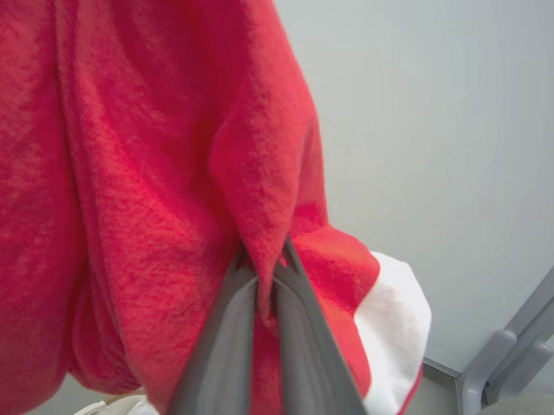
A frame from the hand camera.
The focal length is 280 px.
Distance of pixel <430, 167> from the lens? 56.1 cm
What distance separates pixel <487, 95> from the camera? 49.2 cm
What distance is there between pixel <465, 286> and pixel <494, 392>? 25.8 cm
